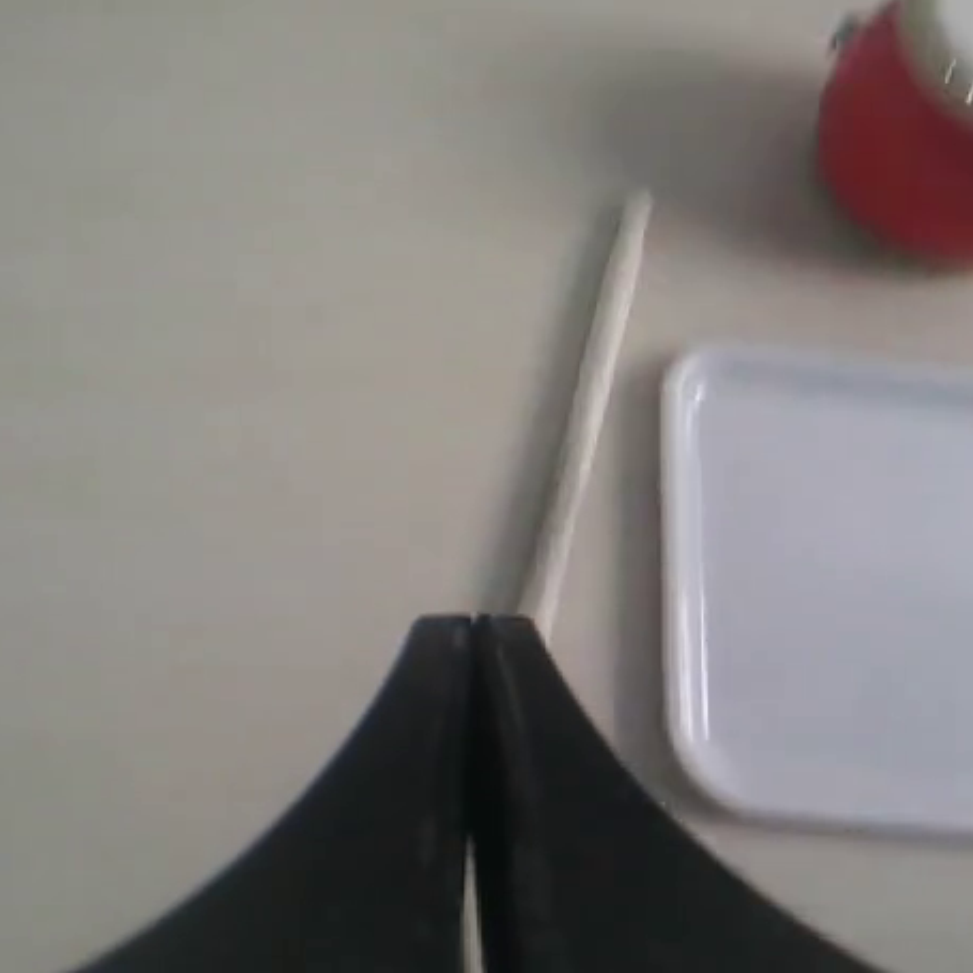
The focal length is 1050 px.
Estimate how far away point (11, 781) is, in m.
0.340
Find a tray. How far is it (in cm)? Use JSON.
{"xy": [912, 557], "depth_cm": 41.8}
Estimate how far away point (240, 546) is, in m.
0.383
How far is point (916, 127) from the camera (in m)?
0.422
